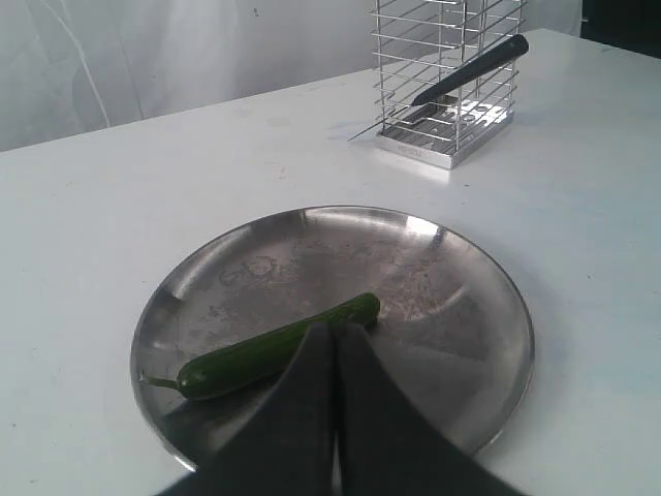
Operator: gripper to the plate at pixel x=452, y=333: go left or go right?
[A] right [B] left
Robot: A
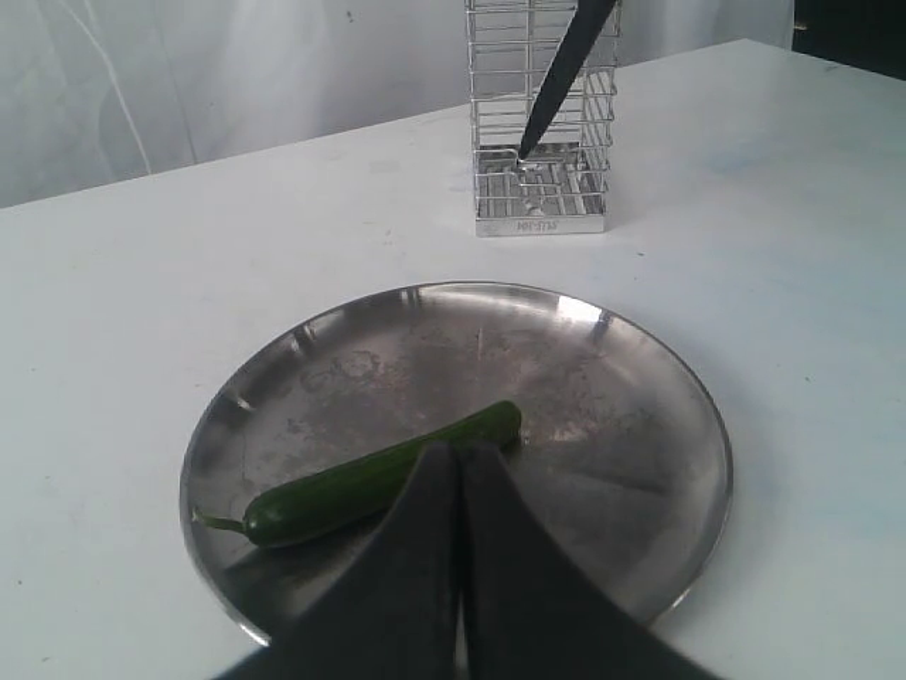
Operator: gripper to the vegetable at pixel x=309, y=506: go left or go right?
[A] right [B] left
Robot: B
